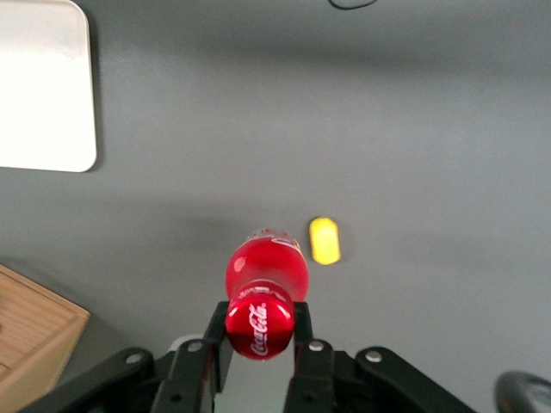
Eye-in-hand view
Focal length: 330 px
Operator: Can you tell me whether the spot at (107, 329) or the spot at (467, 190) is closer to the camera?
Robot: The spot at (467, 190)
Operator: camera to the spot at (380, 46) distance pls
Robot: 50.7cm
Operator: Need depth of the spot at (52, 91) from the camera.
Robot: 54.0cm
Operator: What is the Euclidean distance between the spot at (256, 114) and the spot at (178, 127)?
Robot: 13.2cm
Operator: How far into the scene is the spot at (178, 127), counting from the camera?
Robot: 54.6cm
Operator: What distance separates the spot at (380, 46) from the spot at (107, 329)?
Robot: 70.2cm
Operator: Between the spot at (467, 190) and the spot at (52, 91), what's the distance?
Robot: 70.9cm
